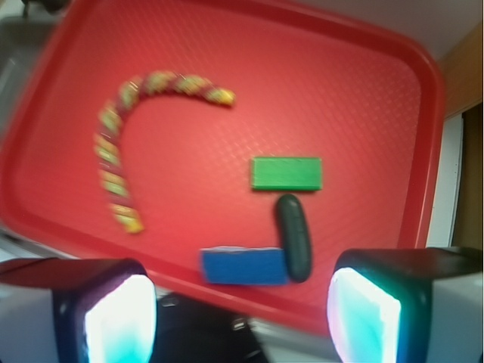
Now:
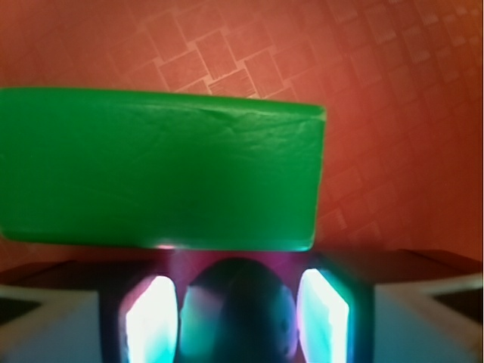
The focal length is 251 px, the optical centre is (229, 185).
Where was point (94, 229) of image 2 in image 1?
[273, 184]
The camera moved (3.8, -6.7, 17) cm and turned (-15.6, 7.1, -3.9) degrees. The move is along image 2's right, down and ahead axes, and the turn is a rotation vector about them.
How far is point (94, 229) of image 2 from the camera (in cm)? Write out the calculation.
In image 1: (273, 184)
Lens distortion: small
With the camera's turn undone = (273, 184) rotated by (15.6, -7.1, 3.9) degrees = (245, 116)
Parallax in x = 245 - 94 = 151 px
Pixels from centre = 245 - 229 = 16 px
Depth = (focal length * move right - pixels from centre * move ahead) / parallax = (251 * 3.8 - 16 * 17) / 151 = (953.8 - 272) / 151 = 681.8 / 151 = 4.5 cm
